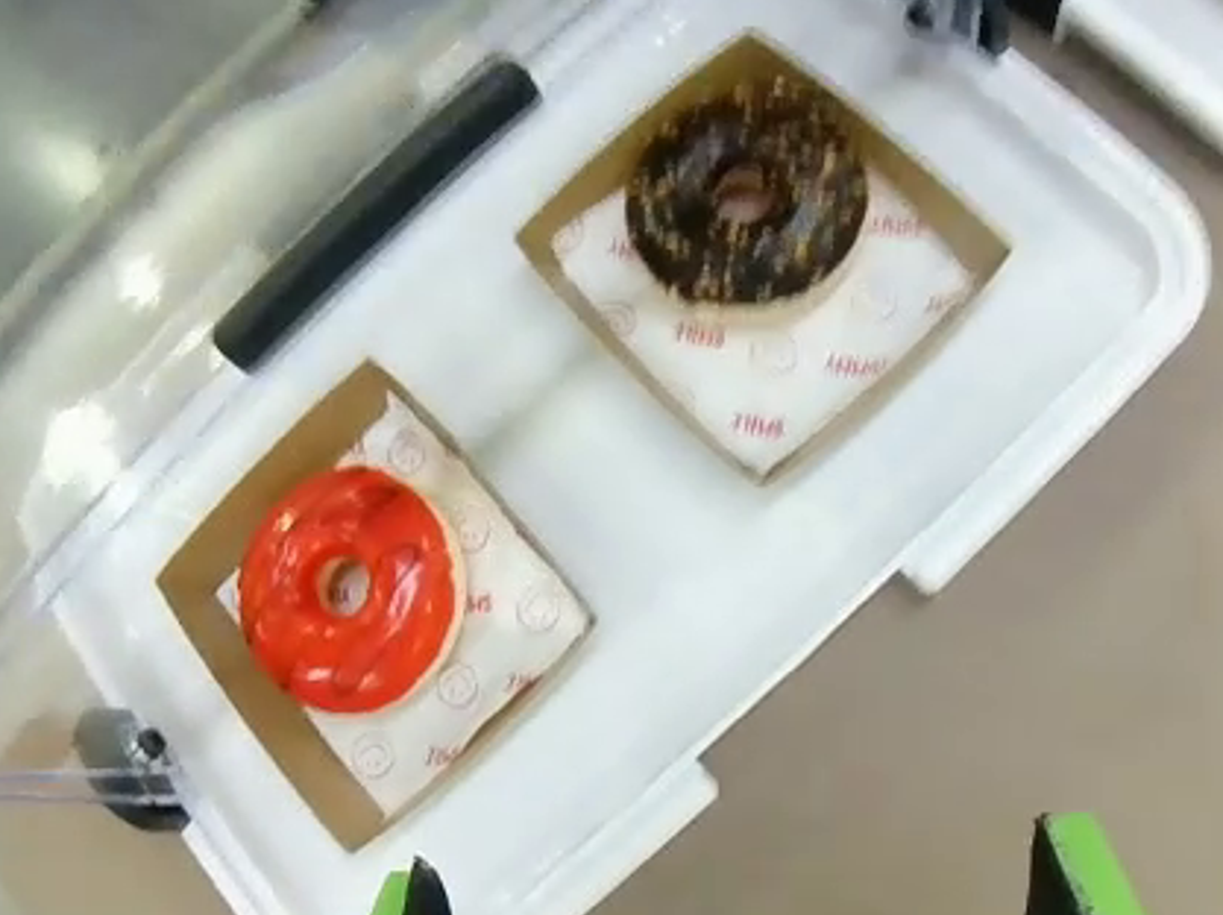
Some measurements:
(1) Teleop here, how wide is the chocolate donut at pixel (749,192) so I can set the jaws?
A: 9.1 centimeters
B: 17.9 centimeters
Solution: A
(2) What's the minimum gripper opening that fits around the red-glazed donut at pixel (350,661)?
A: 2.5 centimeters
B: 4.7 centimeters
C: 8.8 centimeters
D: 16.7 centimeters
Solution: C
